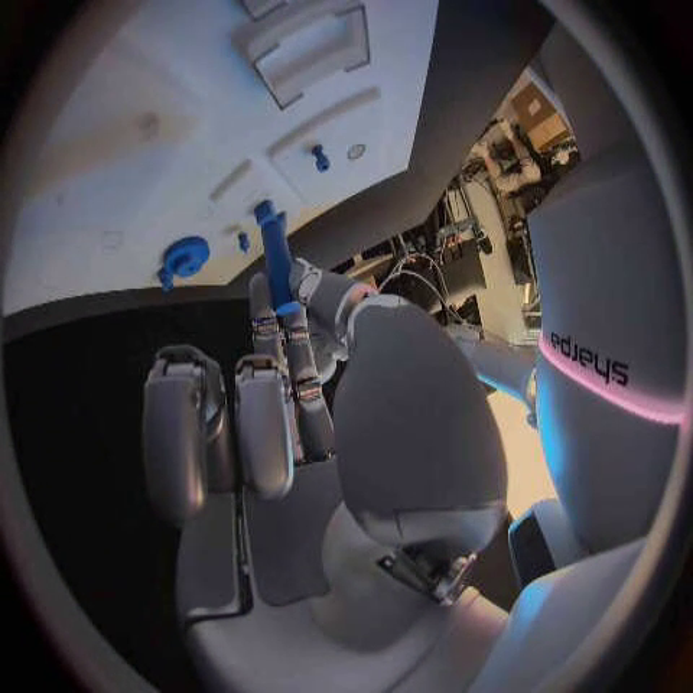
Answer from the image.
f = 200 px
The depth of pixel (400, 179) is 28.8 cm.
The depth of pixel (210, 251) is 22.3 cm.
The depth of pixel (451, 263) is 133.8 cm.
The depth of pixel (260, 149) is 12.9 cm.
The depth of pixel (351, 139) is 15.8 cm.
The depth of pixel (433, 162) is 26.1 cm.
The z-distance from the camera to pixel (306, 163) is 16.9 cm.
